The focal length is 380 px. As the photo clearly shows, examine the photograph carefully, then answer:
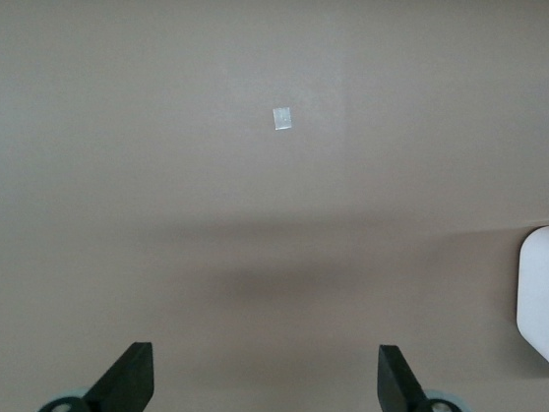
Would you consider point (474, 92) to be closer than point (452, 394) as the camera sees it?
Yes

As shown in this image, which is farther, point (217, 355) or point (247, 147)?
point (217, 355)

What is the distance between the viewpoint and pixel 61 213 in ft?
1.917

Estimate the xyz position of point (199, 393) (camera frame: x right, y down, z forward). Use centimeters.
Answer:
(-12.4, 31.1, 63.0)

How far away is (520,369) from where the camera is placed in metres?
0.611

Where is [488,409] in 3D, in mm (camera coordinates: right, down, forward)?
(365, 347, 626)

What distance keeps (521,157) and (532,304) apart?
0.718 ft

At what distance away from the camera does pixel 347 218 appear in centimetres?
57.6

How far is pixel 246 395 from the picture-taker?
63.0 centimetres

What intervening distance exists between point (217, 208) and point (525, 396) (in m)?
0.604

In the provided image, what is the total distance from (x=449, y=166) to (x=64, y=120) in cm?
56.9

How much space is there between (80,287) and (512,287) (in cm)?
68.3

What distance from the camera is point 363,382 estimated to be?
622 mm

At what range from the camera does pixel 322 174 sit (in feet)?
1.857

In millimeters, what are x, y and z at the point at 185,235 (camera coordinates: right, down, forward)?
(-135, 45, 586)

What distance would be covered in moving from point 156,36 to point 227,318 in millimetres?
430

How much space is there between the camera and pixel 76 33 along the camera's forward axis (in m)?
0.541

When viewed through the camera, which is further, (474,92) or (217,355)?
(217,355)

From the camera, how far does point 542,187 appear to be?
0.562 m

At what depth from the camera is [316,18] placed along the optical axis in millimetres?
529

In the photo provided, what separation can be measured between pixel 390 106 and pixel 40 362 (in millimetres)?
679
